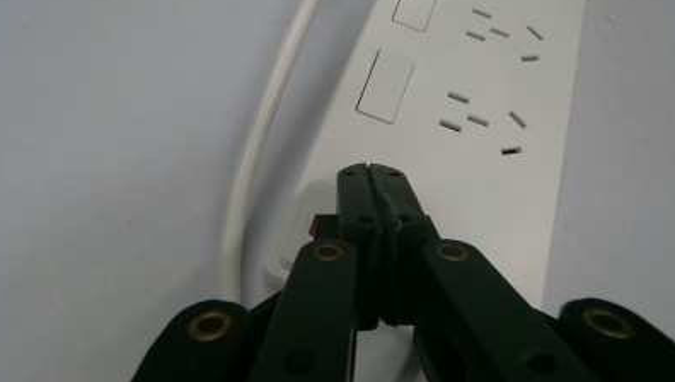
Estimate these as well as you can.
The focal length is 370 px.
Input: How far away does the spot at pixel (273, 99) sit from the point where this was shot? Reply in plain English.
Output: It's 0.127 m away.
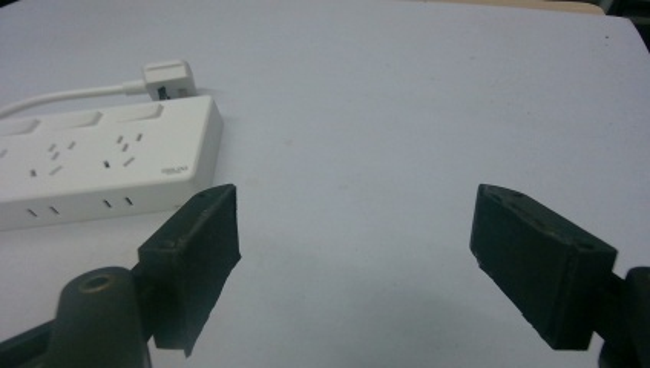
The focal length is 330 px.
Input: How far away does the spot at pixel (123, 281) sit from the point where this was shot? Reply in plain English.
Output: It's 0.062 m away.
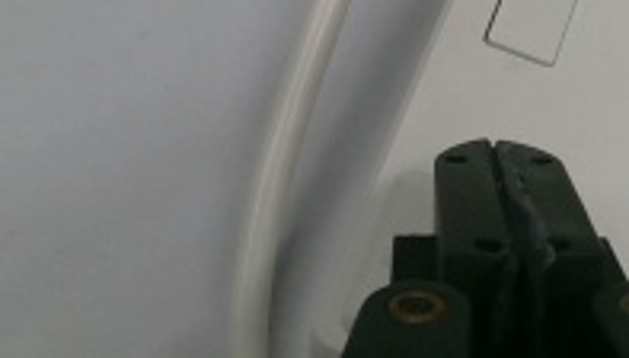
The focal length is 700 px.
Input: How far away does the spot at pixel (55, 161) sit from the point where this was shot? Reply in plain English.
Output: It's 0.148 m away.
